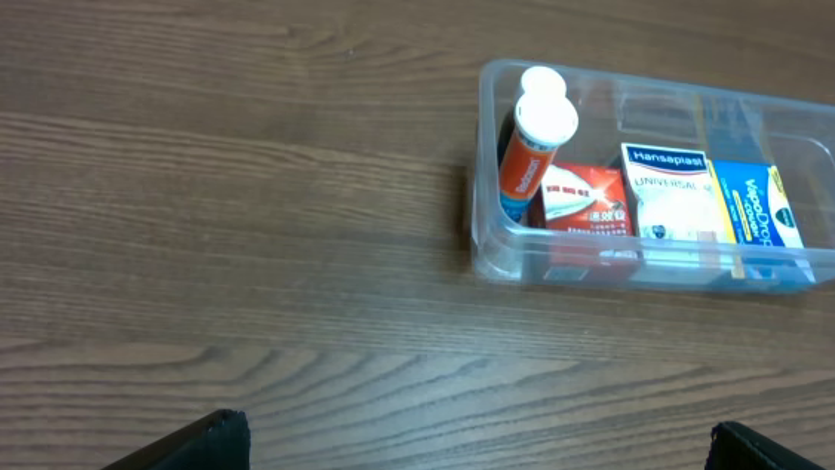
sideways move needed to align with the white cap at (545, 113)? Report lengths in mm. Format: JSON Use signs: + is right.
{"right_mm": 37}
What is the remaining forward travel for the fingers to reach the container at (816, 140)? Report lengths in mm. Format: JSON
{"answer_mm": 332}
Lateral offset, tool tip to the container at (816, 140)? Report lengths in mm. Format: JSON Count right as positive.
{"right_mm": 282}
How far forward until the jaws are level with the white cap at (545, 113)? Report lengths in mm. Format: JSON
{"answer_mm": 192}
